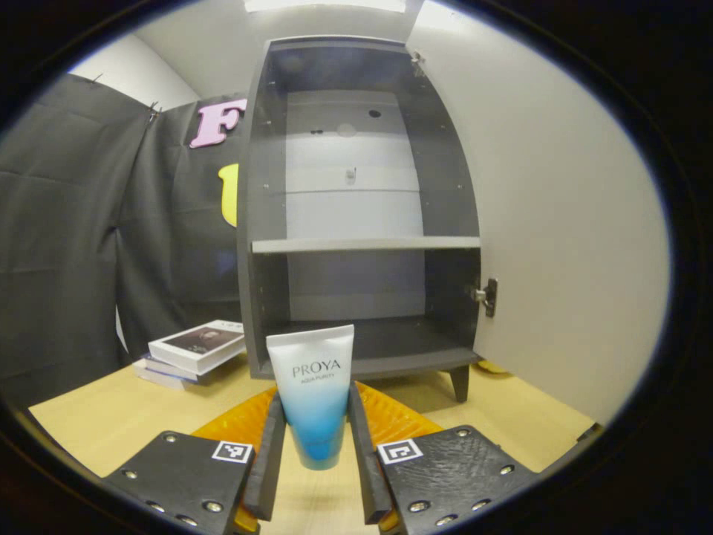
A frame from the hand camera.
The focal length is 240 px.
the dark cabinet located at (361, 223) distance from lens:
24.9 in
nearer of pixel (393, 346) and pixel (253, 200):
pixel (253, 200)
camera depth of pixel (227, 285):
33.4 in
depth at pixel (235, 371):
21.3 in
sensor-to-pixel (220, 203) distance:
32.8 in
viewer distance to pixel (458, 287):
18.2 in
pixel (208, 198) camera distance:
32.3 in
